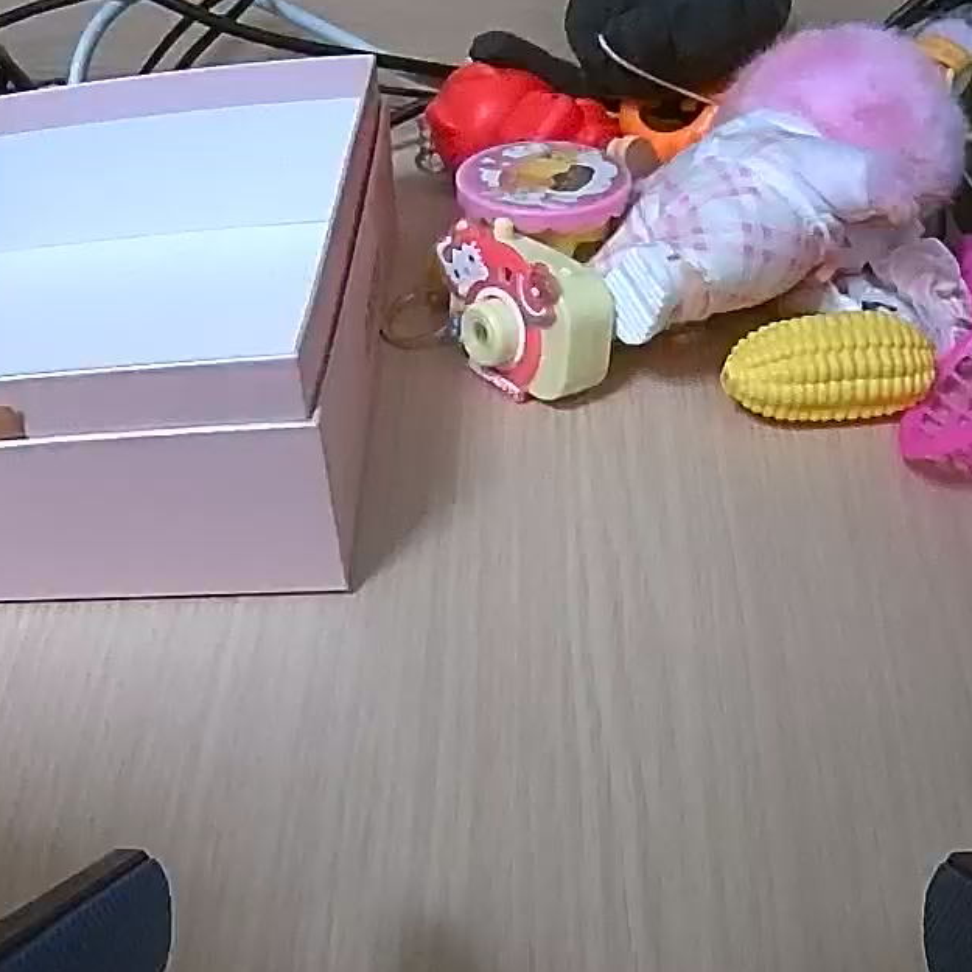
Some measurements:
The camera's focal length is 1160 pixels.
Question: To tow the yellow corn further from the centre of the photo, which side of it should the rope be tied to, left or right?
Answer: right

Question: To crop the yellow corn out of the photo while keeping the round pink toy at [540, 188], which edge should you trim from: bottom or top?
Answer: bottom

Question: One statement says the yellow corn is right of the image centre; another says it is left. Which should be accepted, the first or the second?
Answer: the first

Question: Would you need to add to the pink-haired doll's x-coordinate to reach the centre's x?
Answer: no

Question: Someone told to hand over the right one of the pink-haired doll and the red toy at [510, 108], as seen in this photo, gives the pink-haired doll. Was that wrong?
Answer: no

